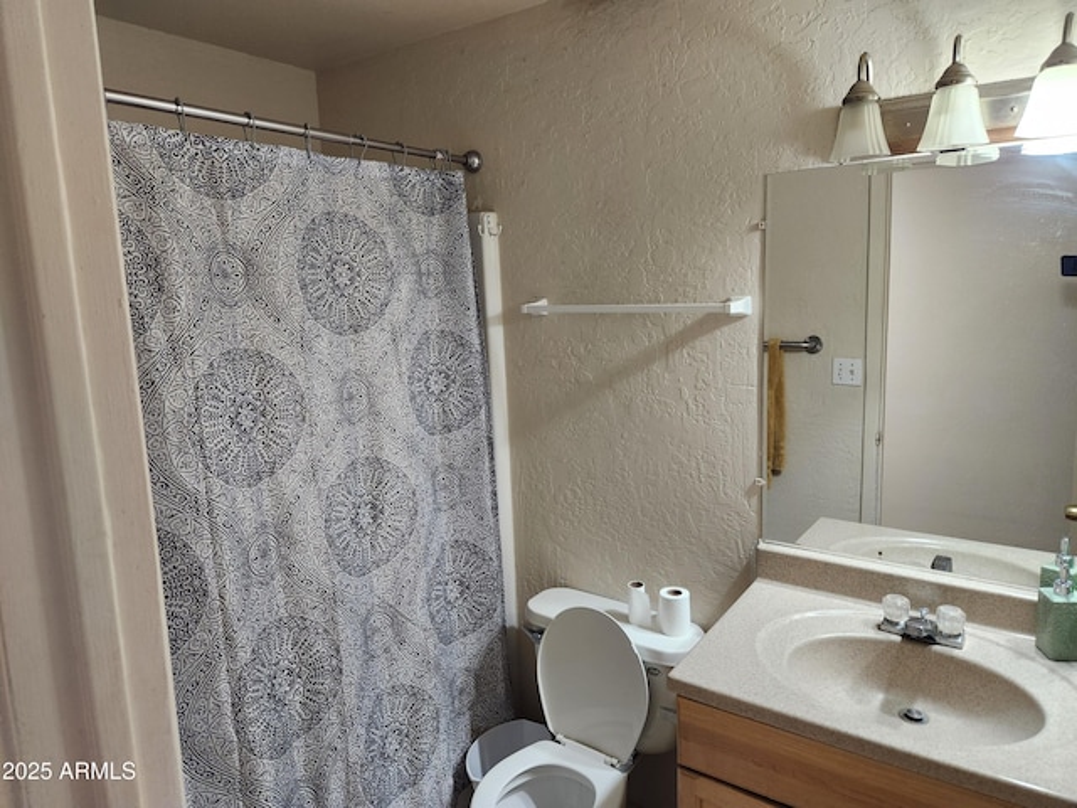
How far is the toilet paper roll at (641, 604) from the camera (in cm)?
191.3
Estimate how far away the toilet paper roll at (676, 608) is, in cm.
183.4
